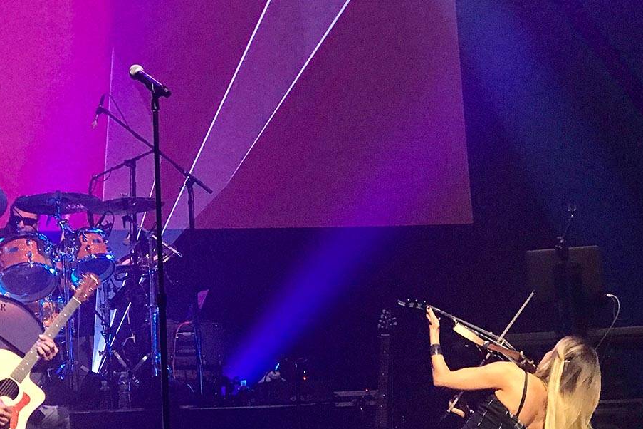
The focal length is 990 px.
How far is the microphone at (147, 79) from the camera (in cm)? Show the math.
Opposite edges: (130, 66), (167, 97)
Physical size across the view ≈ 22.8 cm
Size in the image = sqrt((167 - 130)^2 + (97 - 66)^2) = 48 px
Distance from the camera = focal length * physical size / size in the image = 990 * 22.8 / 48 = 470.2 cm
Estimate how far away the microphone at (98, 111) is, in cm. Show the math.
Opposite edges: (105, 95), (92, 128)
Physical size across the view ≈ 30.1 cm
Size in the image = sqrt((105 - 92)^2 + (128 - 95)^2) = 35 px
Distance from the camera = focal length * physical size / size in the image = 990 * 30.1 / 35 = 851.4 cm
